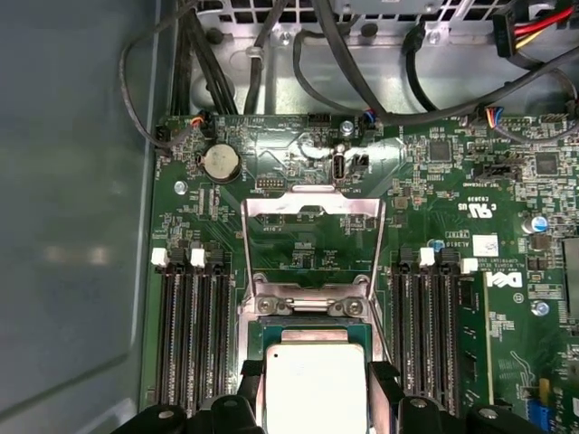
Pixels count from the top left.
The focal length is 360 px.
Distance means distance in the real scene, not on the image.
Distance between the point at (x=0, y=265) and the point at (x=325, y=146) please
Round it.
about 16cm
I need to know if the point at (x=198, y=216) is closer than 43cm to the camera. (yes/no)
yes
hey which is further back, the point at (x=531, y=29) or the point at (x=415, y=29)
the point at (x=415, y=29)
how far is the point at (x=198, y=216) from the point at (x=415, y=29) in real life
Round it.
about 17cm
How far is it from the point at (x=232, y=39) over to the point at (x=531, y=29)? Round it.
about 17cm
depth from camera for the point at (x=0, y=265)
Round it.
about 11cm
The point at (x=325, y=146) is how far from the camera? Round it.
about 20cm
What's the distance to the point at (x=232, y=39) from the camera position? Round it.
about 23cm
